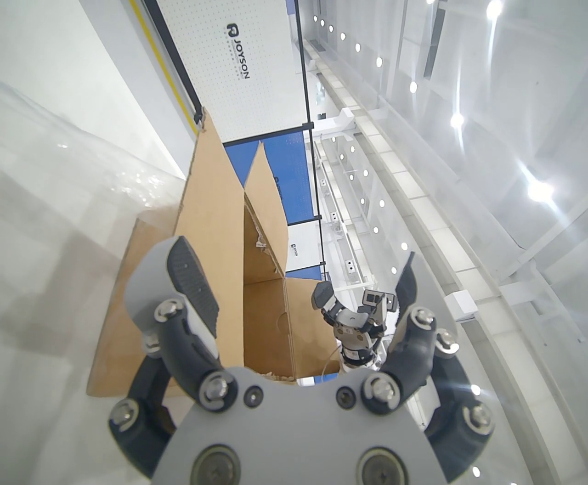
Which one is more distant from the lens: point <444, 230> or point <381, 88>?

Point <381, 88>, I'd say.

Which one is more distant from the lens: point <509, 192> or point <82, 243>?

Point <509, 192>, I'd say.

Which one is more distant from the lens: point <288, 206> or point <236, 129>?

Point <288, 206>, I'd say.

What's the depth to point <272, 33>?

Roughly 1.7 m from the viewpoint.

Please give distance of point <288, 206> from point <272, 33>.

Roughly 2.0 m.

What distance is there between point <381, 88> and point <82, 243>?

Roughly 11.3 m.

